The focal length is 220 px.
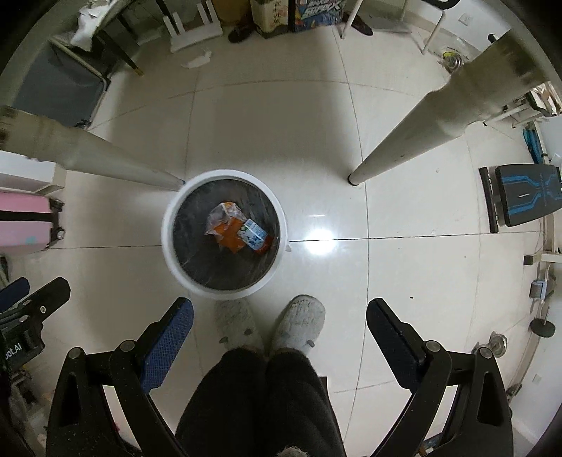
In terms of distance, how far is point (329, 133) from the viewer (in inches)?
25.12

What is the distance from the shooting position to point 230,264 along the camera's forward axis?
0.558 meters

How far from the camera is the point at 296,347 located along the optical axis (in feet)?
1.896

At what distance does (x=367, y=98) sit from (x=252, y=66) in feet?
1.487

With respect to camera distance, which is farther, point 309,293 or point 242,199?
point 309,293

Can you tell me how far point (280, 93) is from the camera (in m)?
0.636

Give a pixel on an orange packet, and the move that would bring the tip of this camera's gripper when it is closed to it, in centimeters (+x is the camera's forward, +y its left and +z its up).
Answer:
(228, 230), offset (40.1, 12.5, 5.7)

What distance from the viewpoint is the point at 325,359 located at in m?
0.657

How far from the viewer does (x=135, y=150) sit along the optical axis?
2.135 ft

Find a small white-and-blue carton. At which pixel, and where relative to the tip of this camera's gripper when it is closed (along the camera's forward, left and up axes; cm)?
[254,236], offset (40.7, 6.2, 4.4)

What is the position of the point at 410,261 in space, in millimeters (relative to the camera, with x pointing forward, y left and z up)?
(645, -450, -76)

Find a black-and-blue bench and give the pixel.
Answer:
(523, 193)

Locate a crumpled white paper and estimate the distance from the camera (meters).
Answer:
[197,60], 0.623 meters

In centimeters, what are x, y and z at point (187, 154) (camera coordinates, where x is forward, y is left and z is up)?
(64.7, 30.9, 28.5)

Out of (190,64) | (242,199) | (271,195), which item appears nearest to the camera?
(271,195)

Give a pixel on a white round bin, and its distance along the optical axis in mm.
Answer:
(168, 232), 397 mm

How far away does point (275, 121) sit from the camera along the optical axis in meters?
0.639

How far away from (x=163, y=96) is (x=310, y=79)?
0.580 m

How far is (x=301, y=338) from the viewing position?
1.935ft

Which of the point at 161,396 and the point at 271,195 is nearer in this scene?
the point at 271,195

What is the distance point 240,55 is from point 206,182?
0.662m

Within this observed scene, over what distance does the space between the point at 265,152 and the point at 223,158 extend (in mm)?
134
